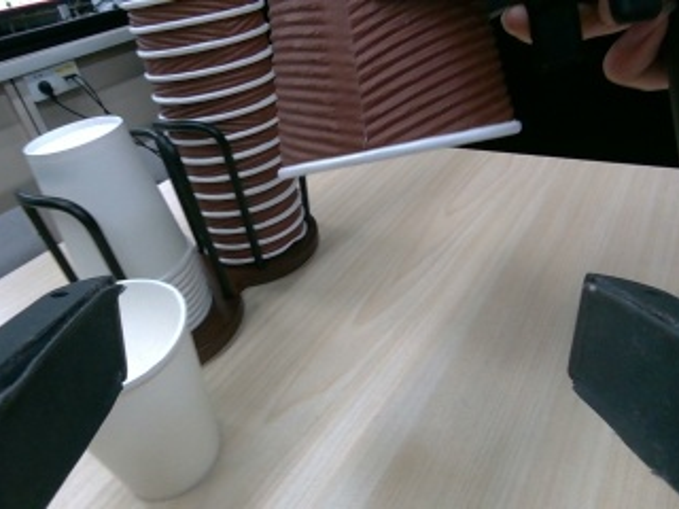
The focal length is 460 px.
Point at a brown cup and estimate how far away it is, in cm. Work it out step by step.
Position in the image: (380, 73)
Edge pixels: (274, 88), (500, 67)
Size in pixels = sqrt((500 - 274)**2 + (88 - 67)**2) = 227 px
Actual size ~ 7.5 cm
Distance from the camera = focal length * actual size / size in pixels = 460 * 7.5 / 227 = 15.2 cm
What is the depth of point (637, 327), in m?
0.073
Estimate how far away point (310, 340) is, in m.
0.297
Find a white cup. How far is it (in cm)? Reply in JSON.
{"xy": [151, 404], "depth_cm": 18.4}
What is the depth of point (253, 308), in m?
0.333
